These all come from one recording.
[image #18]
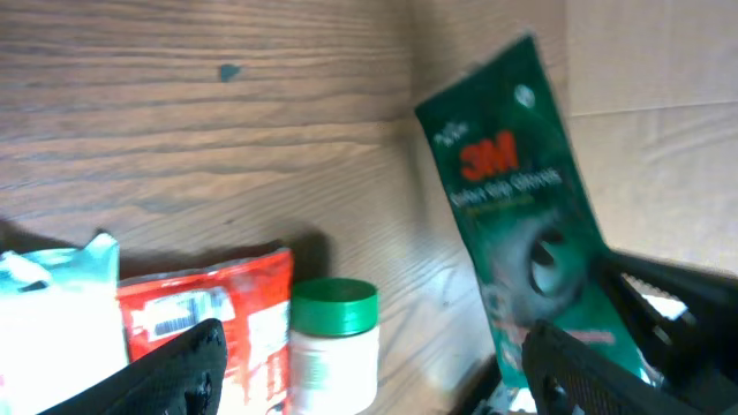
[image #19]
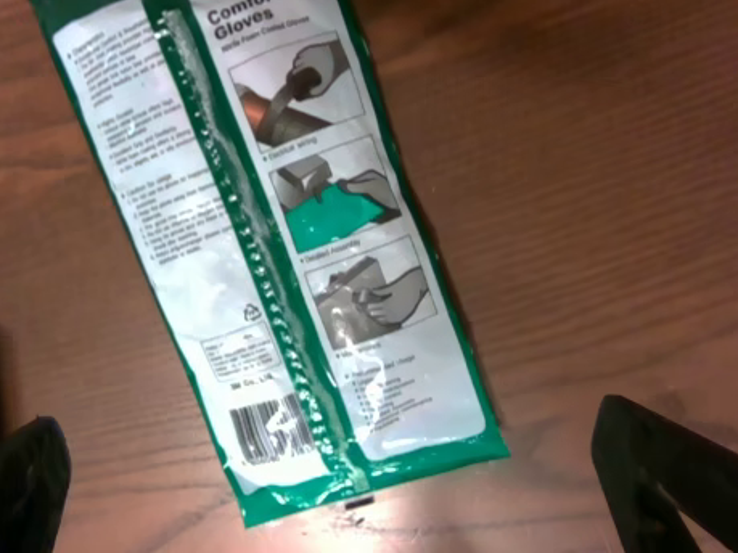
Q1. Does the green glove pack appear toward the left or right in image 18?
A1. right

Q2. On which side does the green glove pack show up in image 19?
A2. left

